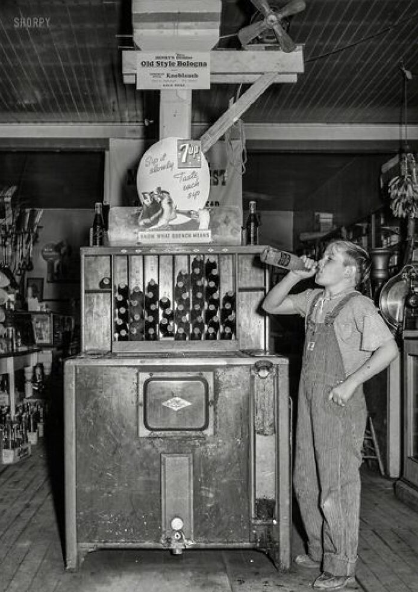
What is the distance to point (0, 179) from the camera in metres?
10.1

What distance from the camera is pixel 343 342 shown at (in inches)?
119

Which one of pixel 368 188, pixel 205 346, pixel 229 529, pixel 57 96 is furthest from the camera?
pixel 368 188

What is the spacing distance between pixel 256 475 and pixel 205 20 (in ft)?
9.86

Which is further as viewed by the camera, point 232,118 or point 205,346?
point 232,118

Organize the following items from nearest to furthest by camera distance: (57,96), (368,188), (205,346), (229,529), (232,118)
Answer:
(229,529) → (205,346) → (232,118) → (57,96) → (368,188)

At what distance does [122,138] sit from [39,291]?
5.24 meters

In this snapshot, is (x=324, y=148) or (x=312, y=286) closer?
(x=324, y=148)

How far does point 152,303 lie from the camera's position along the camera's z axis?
4055 mm

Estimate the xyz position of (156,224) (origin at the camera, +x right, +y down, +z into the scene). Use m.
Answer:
(-0.30, -0.42, 3.79)

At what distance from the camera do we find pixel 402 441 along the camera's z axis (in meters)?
5.02

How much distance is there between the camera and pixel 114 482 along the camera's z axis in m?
3.16

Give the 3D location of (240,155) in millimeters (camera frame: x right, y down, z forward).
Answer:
(257, -1170, 5380)

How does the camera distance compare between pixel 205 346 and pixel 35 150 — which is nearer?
pixel 205 346

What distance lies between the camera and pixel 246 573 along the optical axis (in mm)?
3143

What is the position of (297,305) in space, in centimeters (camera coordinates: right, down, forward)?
(46, 5, 335)

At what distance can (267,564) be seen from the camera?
3.26 meters

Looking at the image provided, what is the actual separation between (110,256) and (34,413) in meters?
3.54

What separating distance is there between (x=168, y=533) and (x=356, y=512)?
903mm

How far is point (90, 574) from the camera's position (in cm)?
312

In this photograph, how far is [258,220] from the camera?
5282 mm

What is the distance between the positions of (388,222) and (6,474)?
4.32 metres

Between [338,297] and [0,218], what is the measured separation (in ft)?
18.0
